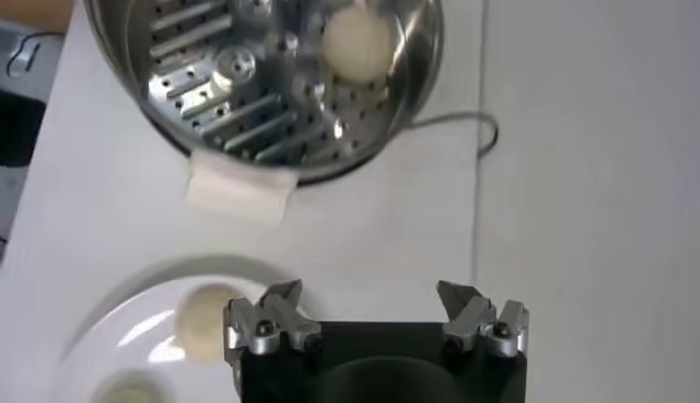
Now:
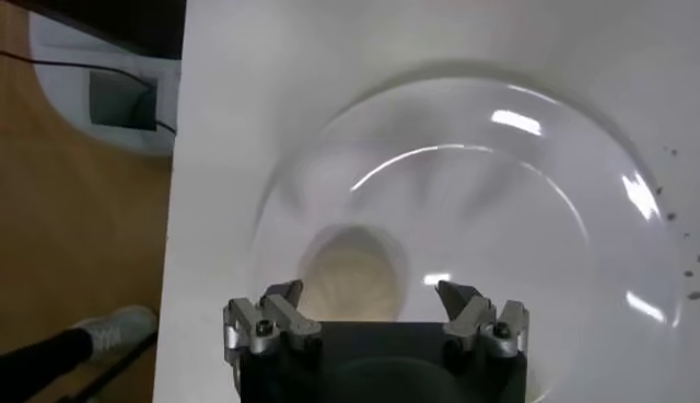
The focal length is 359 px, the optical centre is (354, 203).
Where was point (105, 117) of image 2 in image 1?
out of view
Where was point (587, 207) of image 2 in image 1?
hidden
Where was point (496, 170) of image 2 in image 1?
hidden
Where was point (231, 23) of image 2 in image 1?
[57, 218]
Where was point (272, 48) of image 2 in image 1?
[90, 238]
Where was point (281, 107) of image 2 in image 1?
[92, 279]
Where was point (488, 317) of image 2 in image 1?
on the gripper
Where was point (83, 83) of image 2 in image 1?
out of view
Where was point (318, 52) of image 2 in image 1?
[125, 241]
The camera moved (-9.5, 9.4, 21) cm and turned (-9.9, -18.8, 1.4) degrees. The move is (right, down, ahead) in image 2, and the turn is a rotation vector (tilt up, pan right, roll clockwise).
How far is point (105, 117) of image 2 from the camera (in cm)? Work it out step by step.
Same point in image 1: out of view, so can't triangulate
Depth ≈ 83.1 cm
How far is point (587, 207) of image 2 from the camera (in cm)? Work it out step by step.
Same point in image 1: hidden, so can't triangulate
Depth ≈ 27.4 cm
